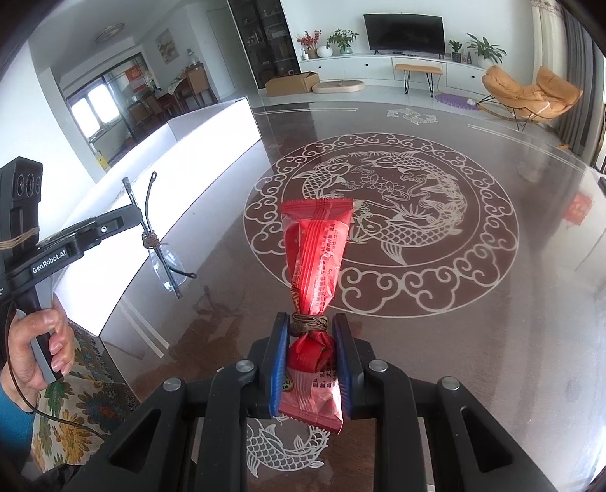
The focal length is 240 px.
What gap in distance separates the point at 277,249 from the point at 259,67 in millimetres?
3713

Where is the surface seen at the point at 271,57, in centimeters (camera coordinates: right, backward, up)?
(-45.2, -258.3, 266.5)

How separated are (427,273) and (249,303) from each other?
6.74 inches

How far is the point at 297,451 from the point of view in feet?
0.421

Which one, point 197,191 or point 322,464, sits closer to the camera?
point 322,464

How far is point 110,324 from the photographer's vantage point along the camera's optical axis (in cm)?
25.0

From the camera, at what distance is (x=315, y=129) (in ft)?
1.467

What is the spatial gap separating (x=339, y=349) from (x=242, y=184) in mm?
334

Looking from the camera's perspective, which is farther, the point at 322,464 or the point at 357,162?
the point at 357,162

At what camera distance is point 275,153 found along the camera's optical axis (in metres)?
0.411

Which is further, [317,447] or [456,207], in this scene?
[456,207]

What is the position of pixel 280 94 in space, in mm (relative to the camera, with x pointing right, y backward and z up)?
(-300, -2645, 1965)

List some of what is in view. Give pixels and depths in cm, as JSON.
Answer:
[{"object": "red packet", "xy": [316, 256], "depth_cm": 10.9}]

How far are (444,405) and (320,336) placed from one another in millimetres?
60

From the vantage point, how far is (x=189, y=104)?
11.986 feet

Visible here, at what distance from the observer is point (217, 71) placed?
337.4 centimetres

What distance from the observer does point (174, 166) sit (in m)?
0.322

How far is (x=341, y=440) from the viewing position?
0.420ft
